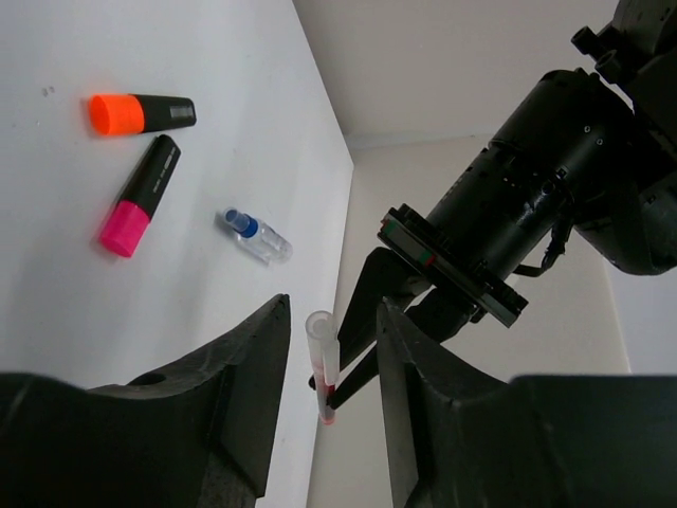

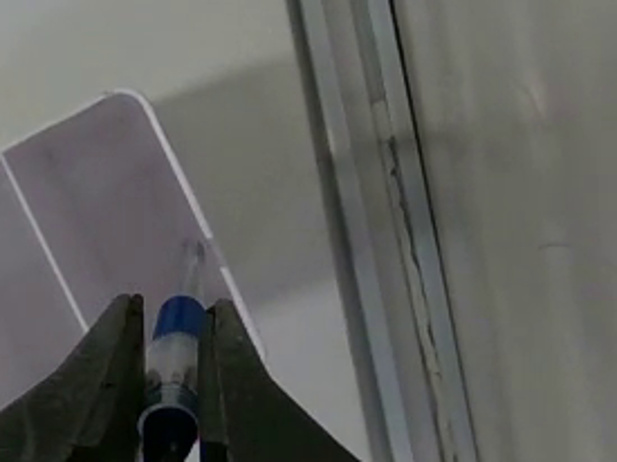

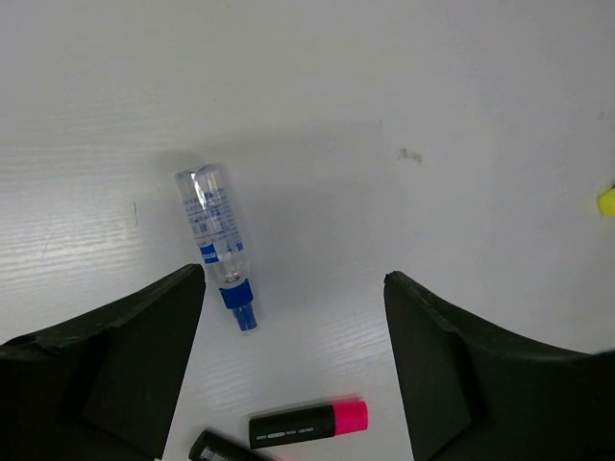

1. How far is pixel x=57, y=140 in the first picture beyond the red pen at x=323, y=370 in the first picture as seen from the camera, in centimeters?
Subtracting the depth of the red pen at x=323, y=370 in the first picture from that of pixel x=57, y=140 in the first picture gives 6.5 cm.
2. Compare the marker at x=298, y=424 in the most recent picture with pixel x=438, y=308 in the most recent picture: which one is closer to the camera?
Looking at the marker at x=298, y=424 in the most recent picture and pixel x=438, y=308 in the most recent picture, what sits nearer the lens is pixel x=438, y=308 in the most recent picture.
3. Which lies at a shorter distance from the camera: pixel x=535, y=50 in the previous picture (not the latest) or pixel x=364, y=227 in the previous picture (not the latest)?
Comparing pixel x=535, y=50 in the previous picture (not the latest) with pixel x=364, y=227 in the previous picture (not the latest), the nearer to the camera is pixel x=535, y=50 in the previous picture (not the latest).
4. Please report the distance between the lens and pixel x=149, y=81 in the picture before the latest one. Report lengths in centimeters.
The camera's distance to pixel x=149, y=81 in the picture before the latest one comes out to 37.9 cm.
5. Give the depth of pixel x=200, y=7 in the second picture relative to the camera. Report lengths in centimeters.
The depth of pixel x=200, y=7 in the second picture is 37.9 cm.
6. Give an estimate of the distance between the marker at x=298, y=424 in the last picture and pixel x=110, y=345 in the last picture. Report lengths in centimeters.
The marker at x=298, y=424 in the last picture and pixel x=110, y=345 in the last picture are 27.3 cm apart.
